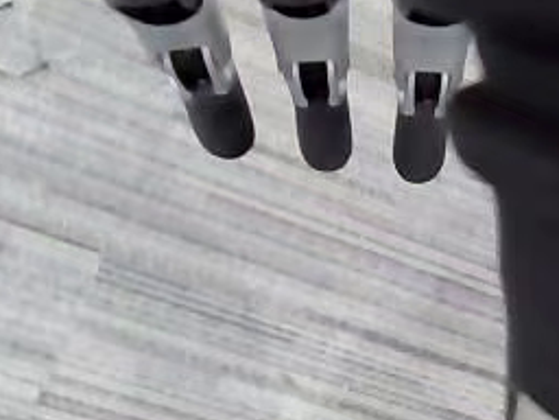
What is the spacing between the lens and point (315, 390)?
59.2 centimetres

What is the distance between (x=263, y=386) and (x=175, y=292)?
116mm

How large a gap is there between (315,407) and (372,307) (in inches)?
4.27

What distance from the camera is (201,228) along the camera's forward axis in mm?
643

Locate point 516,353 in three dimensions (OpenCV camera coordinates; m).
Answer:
(0.026, 0.016, 0.069)

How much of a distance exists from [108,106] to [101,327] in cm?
21.0

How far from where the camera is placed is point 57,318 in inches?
24.03

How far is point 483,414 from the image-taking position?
58.7 cm

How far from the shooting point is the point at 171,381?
593 millimetres

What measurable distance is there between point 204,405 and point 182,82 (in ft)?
1.559

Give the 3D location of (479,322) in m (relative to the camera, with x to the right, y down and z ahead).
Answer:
(0.194, 0.109, 0.618)

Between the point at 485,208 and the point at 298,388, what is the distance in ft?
0.868

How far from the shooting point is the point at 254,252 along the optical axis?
2.088 ft

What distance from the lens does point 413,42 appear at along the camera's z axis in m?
0.145

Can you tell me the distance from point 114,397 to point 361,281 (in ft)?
0.783

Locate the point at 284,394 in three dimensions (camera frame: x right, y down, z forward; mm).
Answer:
(4, 166, 591)

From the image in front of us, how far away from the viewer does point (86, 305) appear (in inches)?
24.19

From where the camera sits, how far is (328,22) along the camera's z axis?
15.3cm
